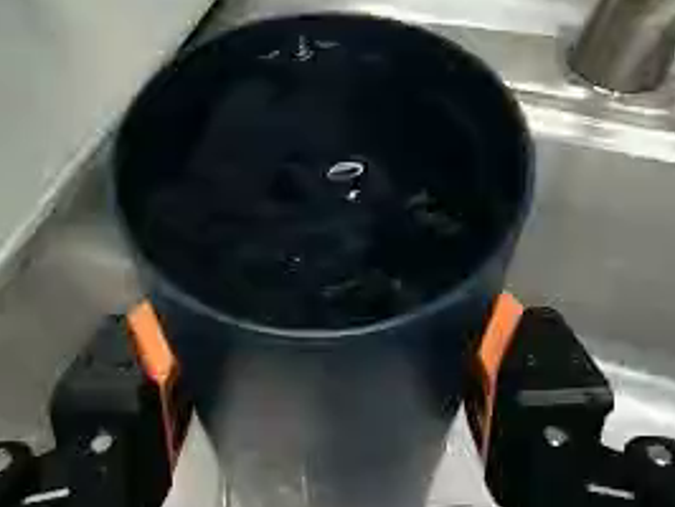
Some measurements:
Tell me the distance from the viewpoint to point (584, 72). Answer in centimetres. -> 33.6
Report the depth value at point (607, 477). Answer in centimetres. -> 12.6
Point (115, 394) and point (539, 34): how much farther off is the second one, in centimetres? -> 24.2
